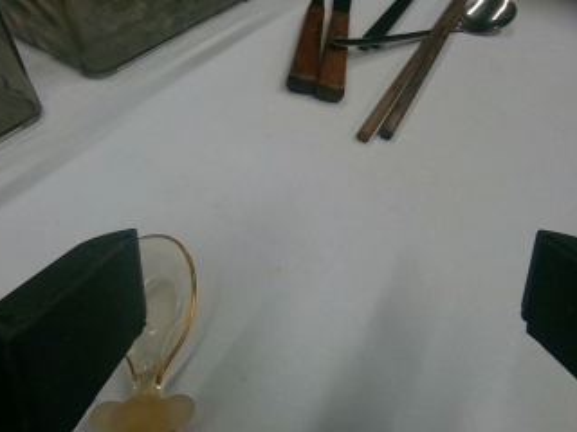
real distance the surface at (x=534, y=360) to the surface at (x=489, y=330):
18 mm
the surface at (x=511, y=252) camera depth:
171 mm
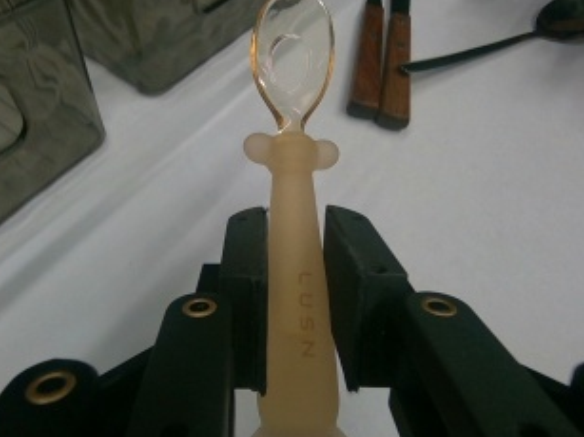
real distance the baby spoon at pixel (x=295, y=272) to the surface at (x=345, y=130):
149 mm
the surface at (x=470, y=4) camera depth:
305 mm
